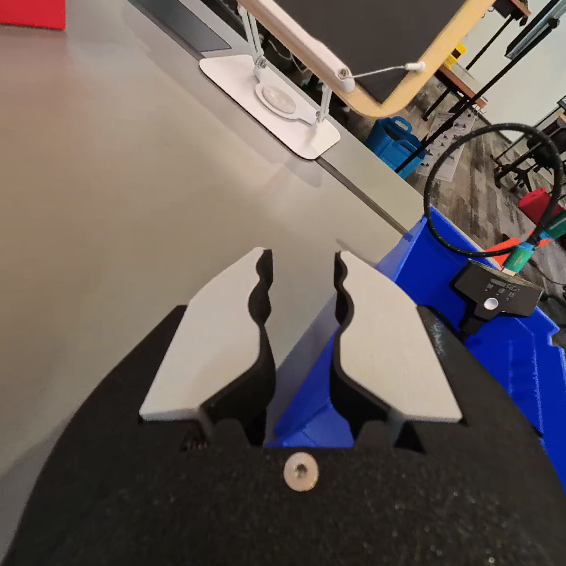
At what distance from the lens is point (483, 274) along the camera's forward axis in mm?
296

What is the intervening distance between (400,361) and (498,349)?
378 millimetres

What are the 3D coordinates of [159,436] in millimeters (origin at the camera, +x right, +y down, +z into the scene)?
(-25, 31, 60)

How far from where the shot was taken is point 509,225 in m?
2.88

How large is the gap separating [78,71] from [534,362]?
59.7cm

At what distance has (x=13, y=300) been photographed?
0.20 meters

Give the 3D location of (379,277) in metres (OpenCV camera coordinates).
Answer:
(0.037, -0.002, 0.104)

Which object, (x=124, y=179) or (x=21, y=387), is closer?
(x=21, y=387)

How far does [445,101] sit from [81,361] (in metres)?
5.69

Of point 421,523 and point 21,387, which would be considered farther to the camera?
point 21,387

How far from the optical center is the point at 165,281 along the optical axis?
24.8 cm

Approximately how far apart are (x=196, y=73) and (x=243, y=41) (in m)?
0.21

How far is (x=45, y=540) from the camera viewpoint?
4.8cm

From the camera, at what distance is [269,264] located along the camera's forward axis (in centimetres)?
12.0

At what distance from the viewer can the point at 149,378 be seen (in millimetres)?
72

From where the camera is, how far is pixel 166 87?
372mm

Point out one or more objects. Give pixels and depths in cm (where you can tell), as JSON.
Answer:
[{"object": "blue bin", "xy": [513, 359], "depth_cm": 32.2}, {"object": "grey desk", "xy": [114, 195], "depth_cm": 26.6}, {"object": "braided cable", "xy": [437, 166]}, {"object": "black switch", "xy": [496, 295], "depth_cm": 29.9}, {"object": "green plug", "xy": [519, 257], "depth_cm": 28.2}]

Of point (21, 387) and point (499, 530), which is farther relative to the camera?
point (21, 387)
